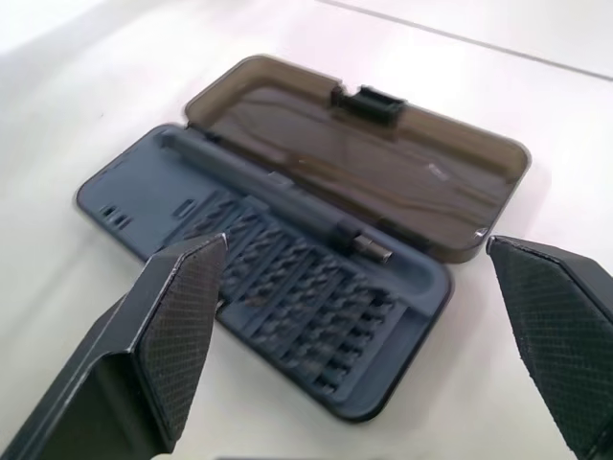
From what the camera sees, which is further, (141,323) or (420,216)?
(420,216)

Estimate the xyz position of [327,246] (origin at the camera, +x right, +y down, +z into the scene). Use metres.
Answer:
(0.012, 0.008, 0.185)

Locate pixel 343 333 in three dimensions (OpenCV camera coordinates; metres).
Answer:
(0.018, 0.044, 0.160)

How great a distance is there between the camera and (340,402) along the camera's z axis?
0.15 m

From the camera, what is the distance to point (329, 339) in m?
0.16

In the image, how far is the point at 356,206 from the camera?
0.20 meters

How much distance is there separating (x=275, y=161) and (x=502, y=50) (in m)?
0.20

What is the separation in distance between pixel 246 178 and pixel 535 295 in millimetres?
159

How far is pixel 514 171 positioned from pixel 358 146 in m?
0.09

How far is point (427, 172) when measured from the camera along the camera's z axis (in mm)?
211

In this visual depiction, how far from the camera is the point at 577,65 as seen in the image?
262mm

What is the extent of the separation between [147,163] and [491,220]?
20.0cm

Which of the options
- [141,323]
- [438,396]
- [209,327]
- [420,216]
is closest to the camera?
[141,323]

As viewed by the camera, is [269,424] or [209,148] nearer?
[269,424]

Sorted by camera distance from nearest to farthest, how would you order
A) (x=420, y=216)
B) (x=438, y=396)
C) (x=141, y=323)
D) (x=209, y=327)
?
(x=141, y=323) < (x=209, y=327) < (x=438, y=396) < (x=420, y=216)

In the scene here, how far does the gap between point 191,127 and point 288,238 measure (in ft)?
0.38

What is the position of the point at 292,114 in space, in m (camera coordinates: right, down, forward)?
(-0.006, -0.077, 0.254)

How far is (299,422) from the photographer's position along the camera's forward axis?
0.15 meters

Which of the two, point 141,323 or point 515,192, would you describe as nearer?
point 141,323

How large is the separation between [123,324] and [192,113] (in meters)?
0.23

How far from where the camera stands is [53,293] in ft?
0.66

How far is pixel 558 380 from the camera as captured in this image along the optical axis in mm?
72

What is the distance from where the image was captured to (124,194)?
0.736 ft
